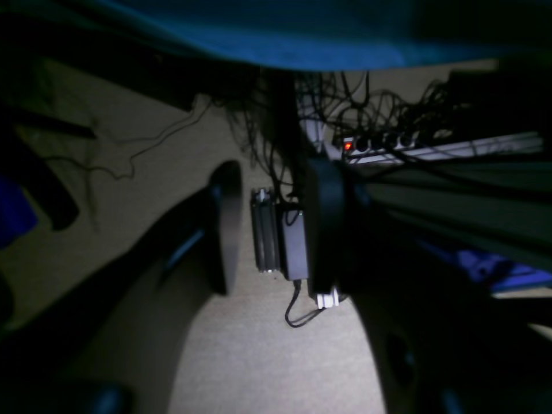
Of the two, the spot at <295, 330> and the spot at <289, 45>, which is closest to the camera?
=> The spot at <289, 45>
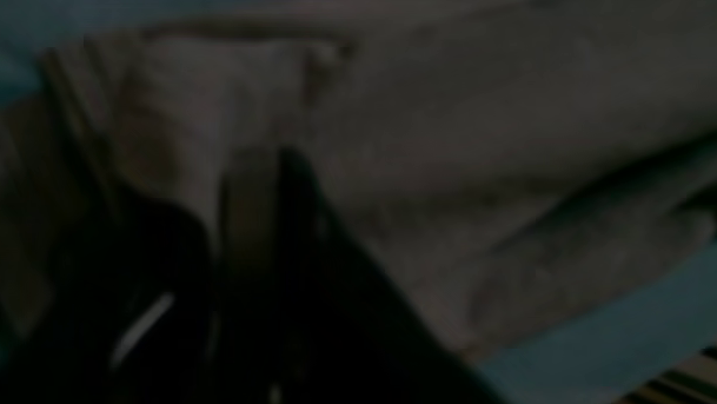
Of the two, the spot at <377, 105> and the spot at <65, 41>, which is closest to the camera?
=> The spot at <65, 41>
